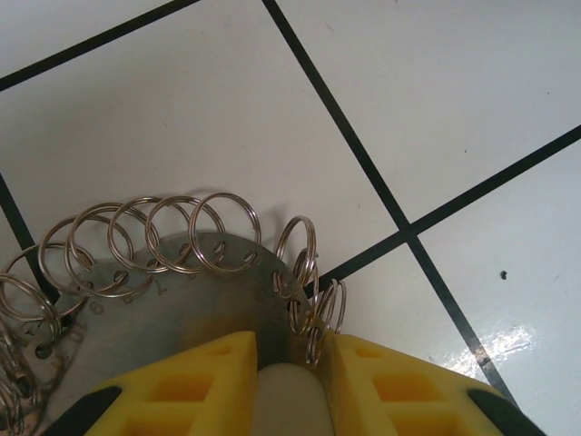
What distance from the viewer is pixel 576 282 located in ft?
0.363

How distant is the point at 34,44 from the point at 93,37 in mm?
18

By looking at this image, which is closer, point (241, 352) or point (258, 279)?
point (241, 352)

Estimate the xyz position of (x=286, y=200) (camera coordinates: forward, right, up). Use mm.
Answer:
(109, -1, 6)

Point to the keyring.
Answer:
(163,313)

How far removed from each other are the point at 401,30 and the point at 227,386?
11.9 centimetres

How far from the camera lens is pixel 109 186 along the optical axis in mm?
107

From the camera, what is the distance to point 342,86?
0.379 feet

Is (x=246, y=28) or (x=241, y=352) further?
(x=246, y=28)

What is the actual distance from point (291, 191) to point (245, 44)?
0.166 feet

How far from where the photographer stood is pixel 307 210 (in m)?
0.109

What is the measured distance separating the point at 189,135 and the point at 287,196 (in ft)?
0.117

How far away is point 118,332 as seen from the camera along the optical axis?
10.1 centimetres

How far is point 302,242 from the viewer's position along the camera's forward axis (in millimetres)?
108

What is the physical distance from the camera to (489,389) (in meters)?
0.066

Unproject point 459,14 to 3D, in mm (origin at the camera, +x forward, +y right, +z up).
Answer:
(121, 58, 70)

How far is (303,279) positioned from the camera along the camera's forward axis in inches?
4.13
